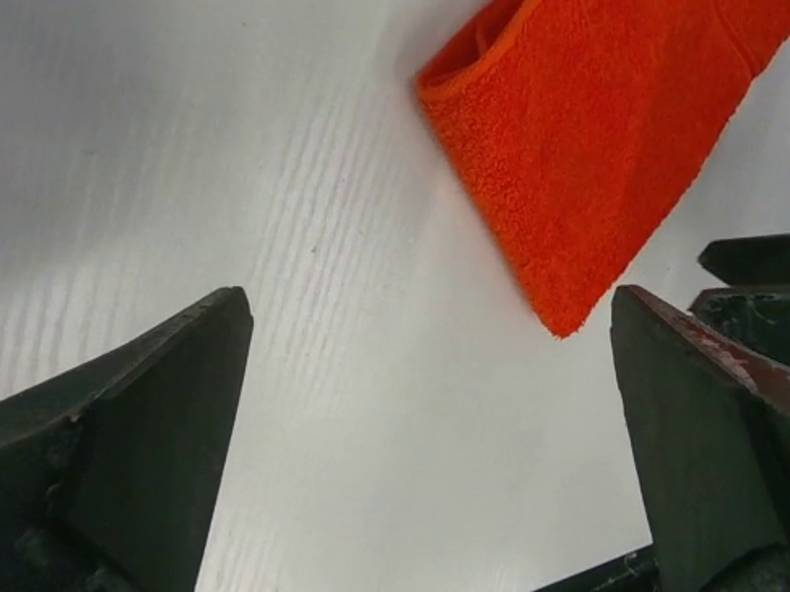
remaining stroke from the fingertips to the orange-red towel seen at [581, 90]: 4.4 inches.
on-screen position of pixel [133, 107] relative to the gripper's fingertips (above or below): Above.
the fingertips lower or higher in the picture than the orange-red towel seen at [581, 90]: Lower.
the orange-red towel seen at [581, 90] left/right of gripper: Right.
